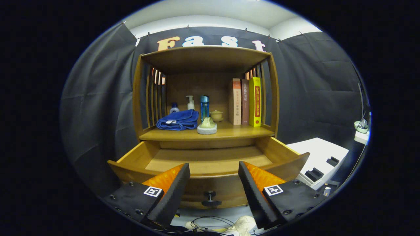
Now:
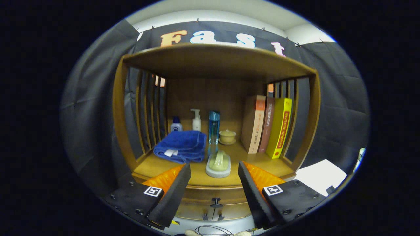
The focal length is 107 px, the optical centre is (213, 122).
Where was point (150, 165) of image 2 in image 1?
[153, 133]
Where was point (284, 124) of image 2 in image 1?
[257, 95]
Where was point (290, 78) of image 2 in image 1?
[257, 63]
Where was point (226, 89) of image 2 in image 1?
[212, 79]
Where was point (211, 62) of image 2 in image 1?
[197, 58]
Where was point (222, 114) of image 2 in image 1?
[211, 98]
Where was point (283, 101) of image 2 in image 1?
[253, 79]
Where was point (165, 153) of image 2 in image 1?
[166, 122]
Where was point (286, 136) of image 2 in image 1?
[261, 106]
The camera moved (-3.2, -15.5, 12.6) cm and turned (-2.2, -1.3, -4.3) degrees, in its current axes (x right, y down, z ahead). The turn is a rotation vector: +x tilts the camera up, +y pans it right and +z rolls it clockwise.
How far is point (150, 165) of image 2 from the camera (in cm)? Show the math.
Same point in image 1: (153, 133)
Lens distortion: too large to triangulate
Depth: about 29.8 cm
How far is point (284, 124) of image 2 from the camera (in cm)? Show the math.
Same point in image 1: (257, 95)
Lens distortion: too large to triangulate
Depth: about 33.9 cm
